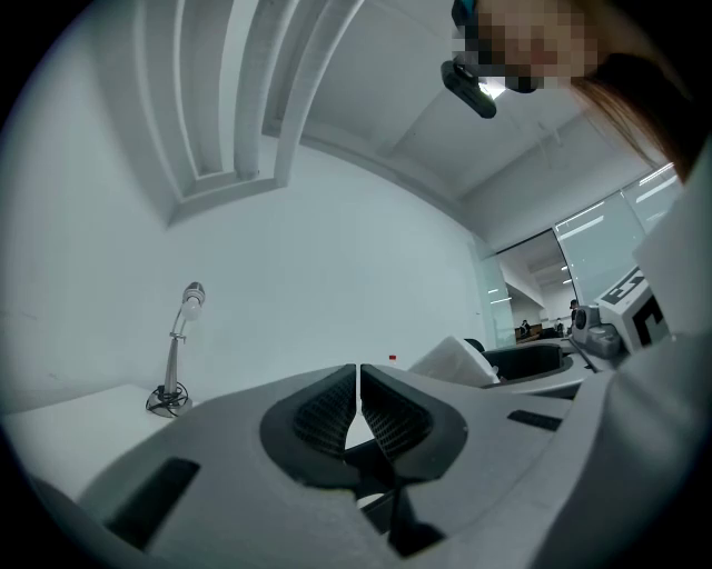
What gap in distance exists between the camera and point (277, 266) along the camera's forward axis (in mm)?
735

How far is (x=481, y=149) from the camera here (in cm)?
174.2

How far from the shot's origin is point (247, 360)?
56.3 cm

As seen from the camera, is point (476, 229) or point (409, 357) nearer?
point (409, 357)

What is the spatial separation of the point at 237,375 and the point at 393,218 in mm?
1347

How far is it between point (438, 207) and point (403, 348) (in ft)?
6.838

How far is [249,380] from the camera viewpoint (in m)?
0.542

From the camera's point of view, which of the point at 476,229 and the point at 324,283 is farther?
the point at 476,229

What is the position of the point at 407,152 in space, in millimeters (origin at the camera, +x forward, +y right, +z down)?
(1978, 722, -1874)

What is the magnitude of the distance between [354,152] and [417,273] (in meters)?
1.503

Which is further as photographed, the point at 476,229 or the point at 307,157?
the point at 476,229

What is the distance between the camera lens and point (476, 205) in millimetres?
2449

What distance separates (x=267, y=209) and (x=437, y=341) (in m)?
1.342

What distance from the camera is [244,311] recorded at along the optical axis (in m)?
0.614

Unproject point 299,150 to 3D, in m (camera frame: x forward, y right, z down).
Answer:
(1.034, -0.431, -1.010)

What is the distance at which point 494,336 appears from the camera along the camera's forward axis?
151.4cm

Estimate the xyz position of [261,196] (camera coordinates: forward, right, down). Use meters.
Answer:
(0.796, -0.526, -0.488)

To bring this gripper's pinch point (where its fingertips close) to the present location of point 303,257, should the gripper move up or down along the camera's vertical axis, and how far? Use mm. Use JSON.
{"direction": "up", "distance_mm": 186}

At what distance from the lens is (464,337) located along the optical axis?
1.239 m

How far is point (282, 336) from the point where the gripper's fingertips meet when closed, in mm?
656

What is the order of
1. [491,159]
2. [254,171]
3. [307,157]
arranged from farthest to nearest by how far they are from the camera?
[491,159]
[307,157]
[254,171]

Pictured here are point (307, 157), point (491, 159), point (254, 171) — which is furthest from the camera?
point (491, 159)

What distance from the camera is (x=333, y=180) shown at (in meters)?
1.073

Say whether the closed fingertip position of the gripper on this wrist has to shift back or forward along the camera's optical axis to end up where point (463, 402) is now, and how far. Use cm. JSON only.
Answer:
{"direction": "back", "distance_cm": 5.8}

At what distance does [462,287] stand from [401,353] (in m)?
0.974

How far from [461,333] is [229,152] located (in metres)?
2.076

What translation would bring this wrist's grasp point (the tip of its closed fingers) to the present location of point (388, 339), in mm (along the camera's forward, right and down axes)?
(782, 168, 255)
